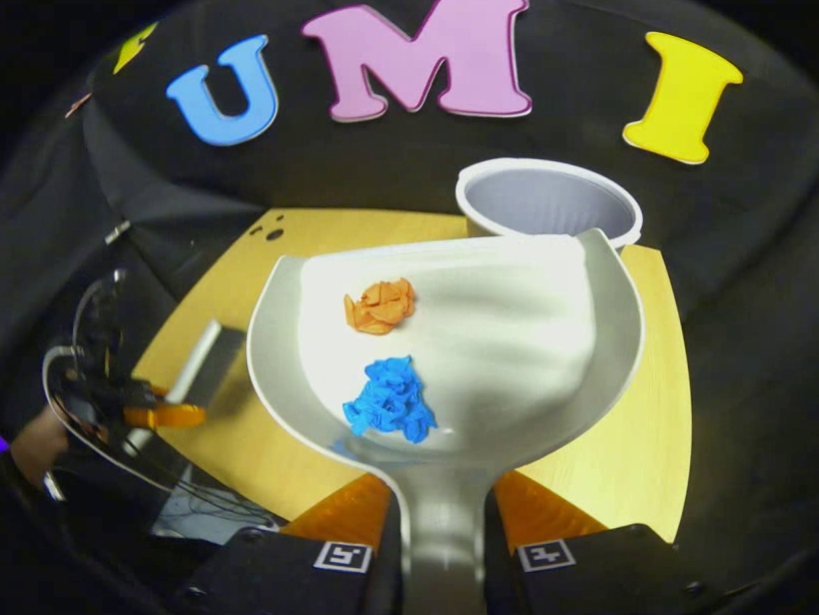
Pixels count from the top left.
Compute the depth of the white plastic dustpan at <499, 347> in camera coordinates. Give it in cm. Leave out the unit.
15.8
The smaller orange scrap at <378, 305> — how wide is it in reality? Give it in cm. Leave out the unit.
4.2
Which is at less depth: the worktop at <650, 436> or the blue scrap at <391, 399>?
blue scrap
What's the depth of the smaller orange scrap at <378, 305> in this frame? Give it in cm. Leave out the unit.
16.9
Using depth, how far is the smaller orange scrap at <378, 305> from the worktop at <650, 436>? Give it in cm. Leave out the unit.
35.7
